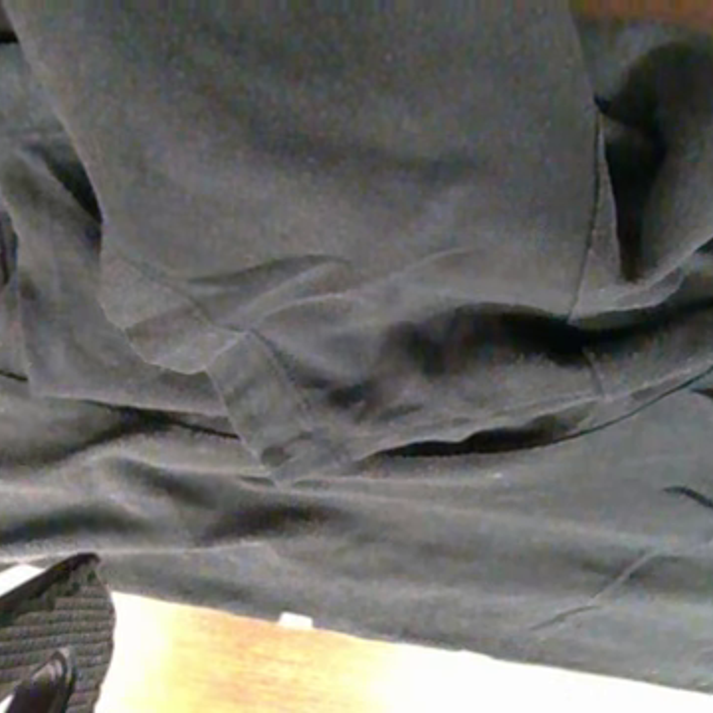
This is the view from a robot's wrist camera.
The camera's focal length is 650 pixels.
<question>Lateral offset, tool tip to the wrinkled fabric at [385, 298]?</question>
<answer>left by 1.1 centimeters</answer>
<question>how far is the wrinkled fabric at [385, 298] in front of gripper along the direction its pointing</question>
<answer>approximately 8.9 centimeters</answer>
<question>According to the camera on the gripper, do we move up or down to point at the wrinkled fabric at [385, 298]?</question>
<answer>up</answer>
